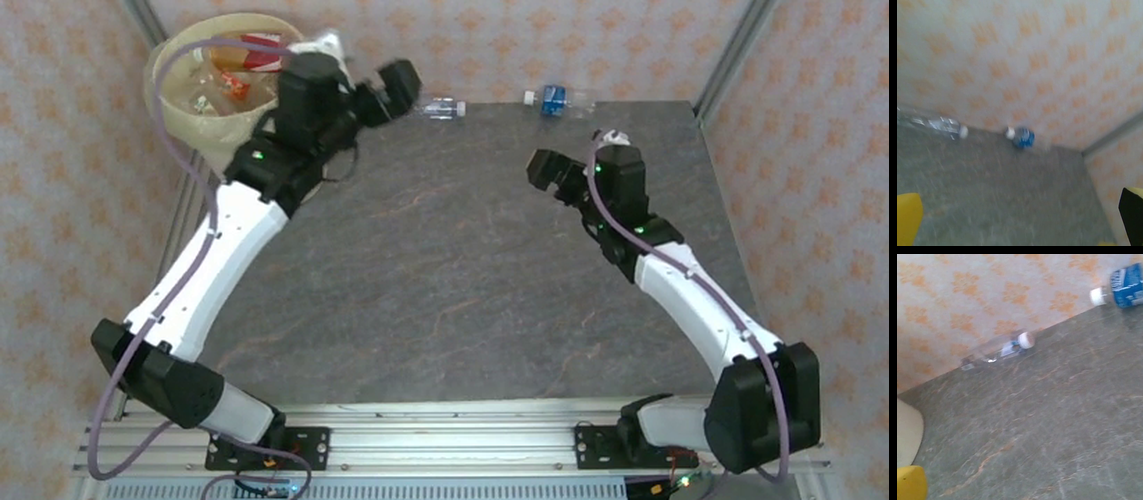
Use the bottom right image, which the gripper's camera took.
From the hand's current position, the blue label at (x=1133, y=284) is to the right.
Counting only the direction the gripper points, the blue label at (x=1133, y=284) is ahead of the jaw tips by 13.2 inches.
